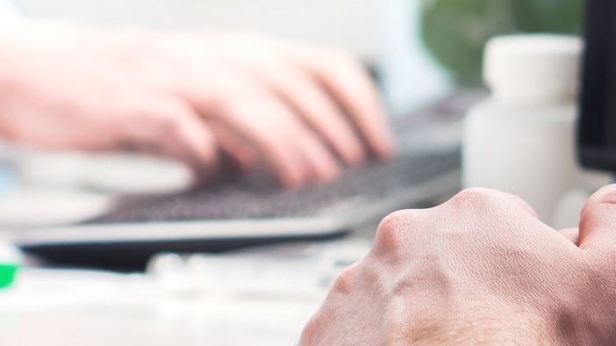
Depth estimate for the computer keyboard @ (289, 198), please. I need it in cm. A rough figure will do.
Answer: About 134 centimeters
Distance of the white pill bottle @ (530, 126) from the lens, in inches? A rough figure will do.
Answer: About 48 inches
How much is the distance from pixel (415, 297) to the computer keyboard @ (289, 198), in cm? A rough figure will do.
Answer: About 41 centimeters
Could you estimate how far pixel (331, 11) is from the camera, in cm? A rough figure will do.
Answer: About 249 centimeters
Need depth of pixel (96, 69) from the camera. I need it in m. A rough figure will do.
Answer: About 1.46 meters
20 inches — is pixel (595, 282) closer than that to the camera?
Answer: No
